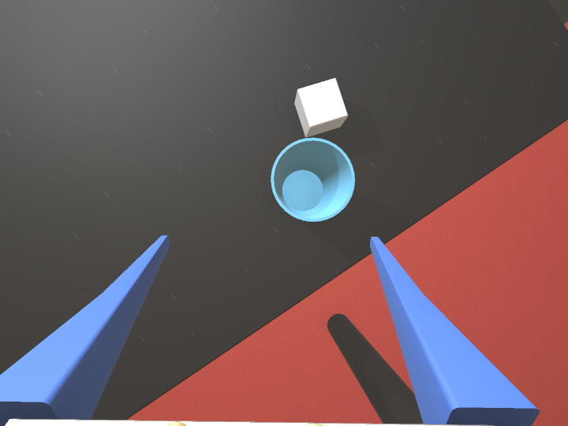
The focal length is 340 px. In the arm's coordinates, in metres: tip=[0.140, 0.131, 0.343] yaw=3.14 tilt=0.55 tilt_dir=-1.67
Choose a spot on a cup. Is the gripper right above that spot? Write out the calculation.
Cup: pixel (312, 179)
Going straight down, the gripper lands at: (268, 232)
Offset right in the picture ≈ 0.060 m
Offset up in the picture ≈ 0.072 m
Picture right, in the arm's axes = (cos(yaw), sin(yaw)) = (cos(3.14), sin(3.14)) = (-1.000, 0.002)
Picture up, in the arm's axes = (-sin(yaw), cos(yaw)) = (-0.002, -1.000)
Move = offset right × picture right + offset up × picture up = 0.060 × (-1.000, 0.002) + 0.072 × (-0.002, -1.000) = (-0.060, -0.072) m
Goal = tip + move = (0.140, 0.131) + (-0.060, -0.072) = (0.080, 0.059) m
Distance to move = √((-0.060)² + (-0.072)²) = 0.094 m
Lined up (within 0.02 m)? 0.094 ≥ 0.02, so no
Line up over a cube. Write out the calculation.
Cube: pixel (320, 107)
Going straight down, the gripper lands at: (268, 232)
Offset right in the picture ≈ 0.063 m
Offset up in the picture ≈ 0.154 m
Picture right, in the arm's axes = (cos(yaw), sin(yaw)) = (cos(3.14), sin(3.14)) = (-1.000, 0.002)
Picture up, in the arm's axes = (-sin(yaw), cos(yaw)) = (-0.002, -1.000)
Move = offset right × picture right + offset up × picture up = 0.063 × (-1.000, 0.002) + 0.154 × (-0.002, -1.000) = (-0.063, -0.154) m
Goal = tip + move = (0.140, 0.131) + (-0.063, -0.154) = (0.077, -0.023) m
Distance to move = √((-0.063)² + (-0.154)²) = 0.166 m
Already lined up (within 0.02 m)? 0.166 ≥ 0.02, so no
